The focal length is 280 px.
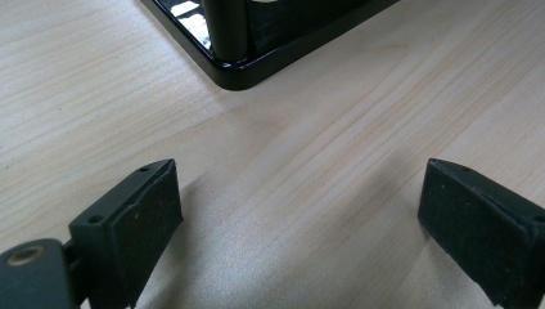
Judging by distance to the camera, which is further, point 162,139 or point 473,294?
point 162,139

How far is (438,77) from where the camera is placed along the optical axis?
0.428ft

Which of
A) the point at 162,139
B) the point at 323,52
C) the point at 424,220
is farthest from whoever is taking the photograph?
the point at 323,52

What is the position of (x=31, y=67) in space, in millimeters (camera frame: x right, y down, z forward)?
(-114, -41, 131)

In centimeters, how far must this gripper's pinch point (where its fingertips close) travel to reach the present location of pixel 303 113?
2.6

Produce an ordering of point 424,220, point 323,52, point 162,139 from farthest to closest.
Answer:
point 323,52
point 162,139
point 424,220

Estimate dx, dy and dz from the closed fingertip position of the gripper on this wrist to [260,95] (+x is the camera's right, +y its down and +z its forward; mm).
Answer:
(-15, -34, 11)

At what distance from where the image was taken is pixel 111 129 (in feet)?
0.380

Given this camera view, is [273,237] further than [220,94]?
No

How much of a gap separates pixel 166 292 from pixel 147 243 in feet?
0.095

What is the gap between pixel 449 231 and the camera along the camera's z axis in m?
0.076

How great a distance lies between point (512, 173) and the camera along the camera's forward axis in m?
0.108

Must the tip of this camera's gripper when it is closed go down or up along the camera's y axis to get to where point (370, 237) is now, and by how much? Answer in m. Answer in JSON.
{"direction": "down", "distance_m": 0.021}

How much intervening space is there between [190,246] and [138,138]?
5.0 cm

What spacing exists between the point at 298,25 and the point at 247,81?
1.44 inches

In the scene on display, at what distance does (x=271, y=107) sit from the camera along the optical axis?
0.400 ft

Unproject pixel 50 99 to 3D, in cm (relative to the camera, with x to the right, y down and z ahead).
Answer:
(-9.9, -2.4, 12.3)

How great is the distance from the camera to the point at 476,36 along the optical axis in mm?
144

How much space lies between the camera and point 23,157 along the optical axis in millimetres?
110

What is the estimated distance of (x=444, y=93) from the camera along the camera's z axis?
0.127 meters

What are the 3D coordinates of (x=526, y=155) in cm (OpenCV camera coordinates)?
(10.2, 0.0, 11.2)

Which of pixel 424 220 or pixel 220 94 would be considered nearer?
pixel 424 220

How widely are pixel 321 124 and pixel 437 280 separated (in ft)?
0.227

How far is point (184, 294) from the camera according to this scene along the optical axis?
89 millimetres

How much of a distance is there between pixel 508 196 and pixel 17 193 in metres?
0.155

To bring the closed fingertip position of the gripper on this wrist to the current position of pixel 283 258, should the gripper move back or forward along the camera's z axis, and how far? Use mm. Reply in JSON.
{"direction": "back", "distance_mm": 20}

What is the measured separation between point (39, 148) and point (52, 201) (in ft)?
0.084
